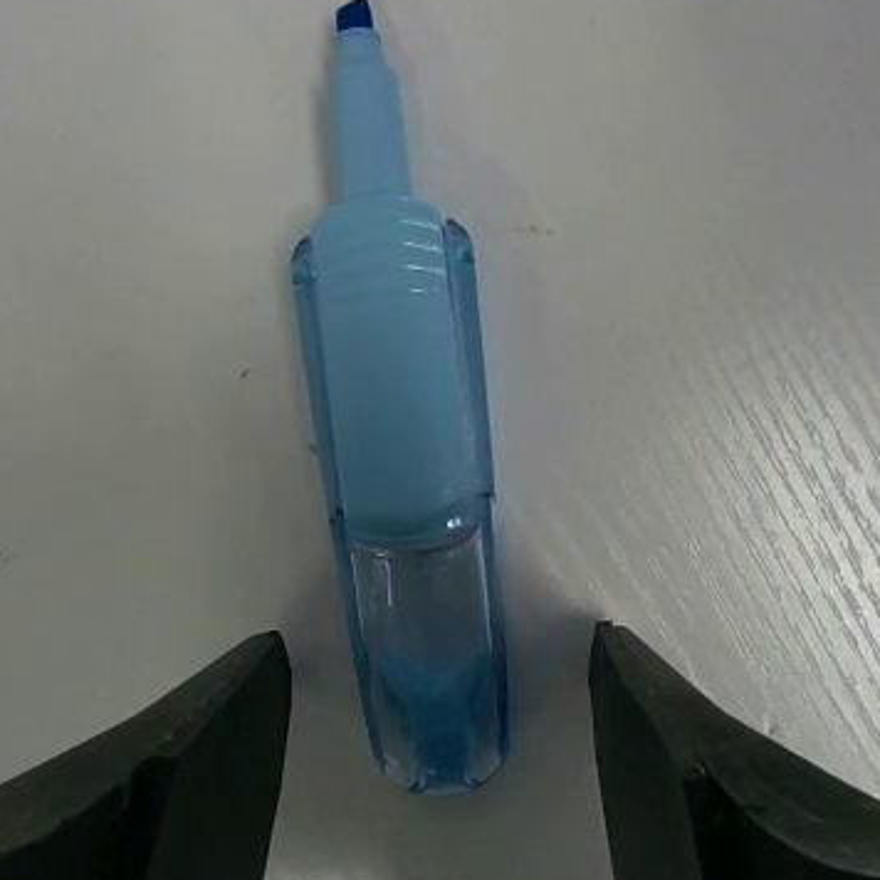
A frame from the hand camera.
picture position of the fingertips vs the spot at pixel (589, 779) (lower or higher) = higher
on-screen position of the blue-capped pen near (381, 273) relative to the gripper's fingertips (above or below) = above
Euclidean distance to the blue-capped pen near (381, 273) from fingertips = 5.6 centimeters
